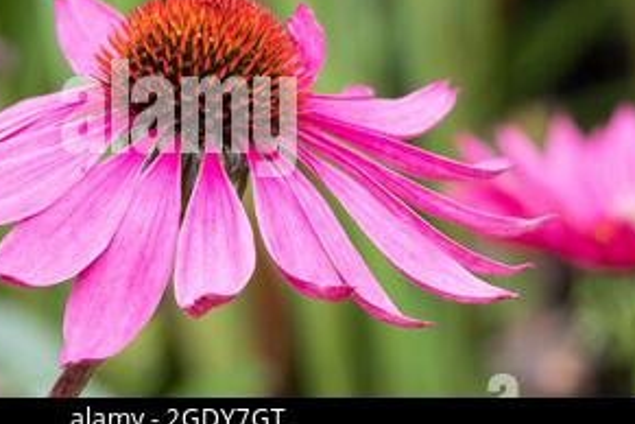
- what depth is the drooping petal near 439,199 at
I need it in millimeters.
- 383 mm.
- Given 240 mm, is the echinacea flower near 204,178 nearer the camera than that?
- No.
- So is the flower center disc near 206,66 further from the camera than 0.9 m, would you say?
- No.
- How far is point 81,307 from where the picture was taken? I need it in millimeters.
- 346 mm.
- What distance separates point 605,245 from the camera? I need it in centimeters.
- 50 cm.
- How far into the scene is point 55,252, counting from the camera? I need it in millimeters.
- 352 mm.
